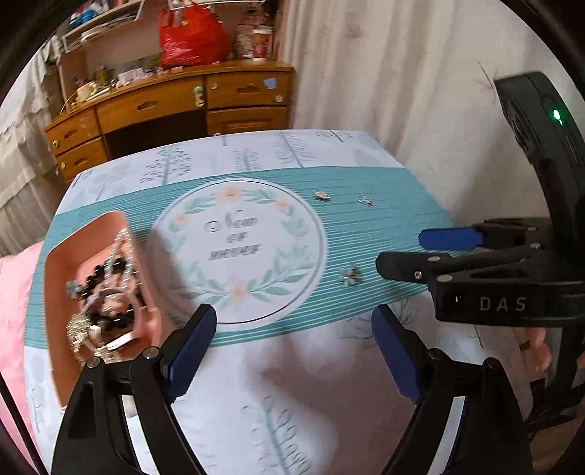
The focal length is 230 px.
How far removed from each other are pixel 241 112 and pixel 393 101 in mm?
644

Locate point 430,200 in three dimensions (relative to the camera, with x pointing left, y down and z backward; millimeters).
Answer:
(-240, -82, -330)

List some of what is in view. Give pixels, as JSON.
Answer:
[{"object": "pink tray", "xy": [60, 269]}]

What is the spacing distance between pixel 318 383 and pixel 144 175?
369 millimetres

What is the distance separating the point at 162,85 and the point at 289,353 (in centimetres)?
95.4

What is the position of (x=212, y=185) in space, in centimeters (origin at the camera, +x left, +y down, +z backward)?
(10.8, -8.4, -28.7)

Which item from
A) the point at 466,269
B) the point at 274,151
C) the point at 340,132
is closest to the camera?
the point at 466,269

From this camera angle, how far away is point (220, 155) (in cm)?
33.4

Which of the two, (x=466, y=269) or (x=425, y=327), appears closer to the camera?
(x=466, y=269)

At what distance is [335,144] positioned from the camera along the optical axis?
0.397 m

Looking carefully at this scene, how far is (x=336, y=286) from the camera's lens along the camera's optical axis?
21.6cm

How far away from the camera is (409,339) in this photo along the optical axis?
0.256 feet

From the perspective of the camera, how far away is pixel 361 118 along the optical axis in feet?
1.701

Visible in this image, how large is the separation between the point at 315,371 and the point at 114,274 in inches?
8.76

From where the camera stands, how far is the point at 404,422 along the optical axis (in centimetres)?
13.7

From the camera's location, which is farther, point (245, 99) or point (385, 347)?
point (245, 99)

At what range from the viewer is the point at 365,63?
412 mm

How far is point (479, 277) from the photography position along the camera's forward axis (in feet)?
0.210
